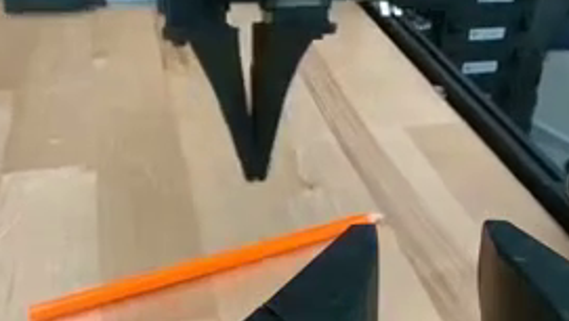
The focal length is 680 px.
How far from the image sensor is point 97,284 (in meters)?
0.314

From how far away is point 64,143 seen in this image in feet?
1.354

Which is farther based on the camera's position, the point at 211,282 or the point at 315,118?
the point at 315,118

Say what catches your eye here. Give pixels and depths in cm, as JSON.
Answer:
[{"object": "table", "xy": [158, 200], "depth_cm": 36.8}]

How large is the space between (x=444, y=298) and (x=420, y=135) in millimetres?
149

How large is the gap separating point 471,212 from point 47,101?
276mm

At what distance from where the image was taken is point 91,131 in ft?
1.394

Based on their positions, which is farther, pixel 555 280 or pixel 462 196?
pixel 462 196

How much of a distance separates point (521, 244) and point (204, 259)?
0.810 ft

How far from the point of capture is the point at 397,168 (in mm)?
398

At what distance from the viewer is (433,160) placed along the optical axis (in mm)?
407

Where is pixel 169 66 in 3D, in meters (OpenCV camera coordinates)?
(-0.082, -0.069, 0.506)

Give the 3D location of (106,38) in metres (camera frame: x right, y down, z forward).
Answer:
(-0.135, -0.094, 0.542)

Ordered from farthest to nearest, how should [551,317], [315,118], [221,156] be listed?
[315,118]
[221,156]
[551,317]

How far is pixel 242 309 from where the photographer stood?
0.988 ft

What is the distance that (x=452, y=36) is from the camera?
73.7cm

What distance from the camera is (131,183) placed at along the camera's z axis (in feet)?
1.249

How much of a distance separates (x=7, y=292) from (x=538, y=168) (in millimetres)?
289
